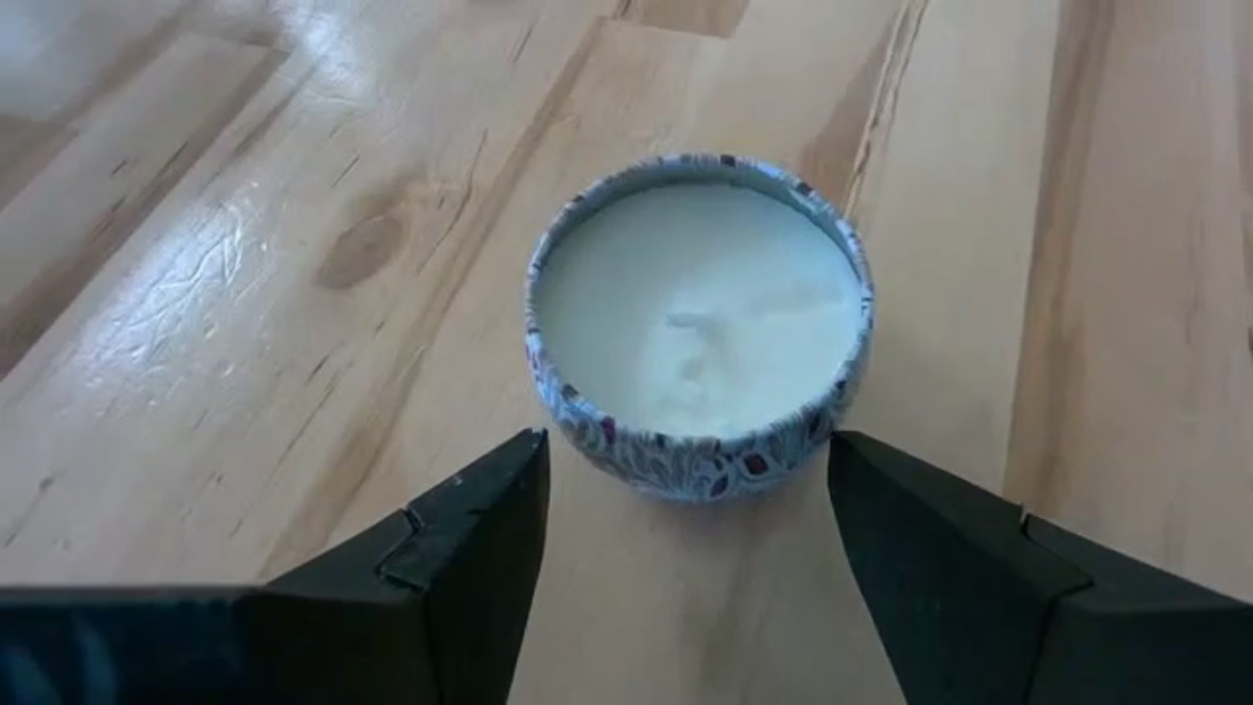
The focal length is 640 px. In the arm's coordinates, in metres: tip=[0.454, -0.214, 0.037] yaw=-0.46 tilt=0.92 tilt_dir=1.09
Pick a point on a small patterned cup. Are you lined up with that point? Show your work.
Small patterned cup: at (686, 469)
Going straight down, the gripper lands at: (689, 469)
Gap right in the image ~ -0.001 m
Gap up in the image ~ -0.004 m
Image right, in the arm's axes = (cos(yaw), sin(yaw)) = (cos(-0.46), sin(-0.46)) = (0.896, -0.444)
Image up, in the arm's axes = (-sin(yaw), cos(yaw)) = (0.444, 0.896)
Move = gap right * image right + gap up * image up = -0.001 * (0.896, -0.444) + (-0.004) * (0.444, 0.896) = (-0.003, -0.003) m
New position = tip + move = (0.454, -0.214) + (-0.003, -0.003) = (0.451, -0.217) m
Distance to move = sqrt((-0.003)**2 + (-0.003)**2) = 0.004 m
Lined up (within 0.02 m)? 0.004 < 0.02, so yes
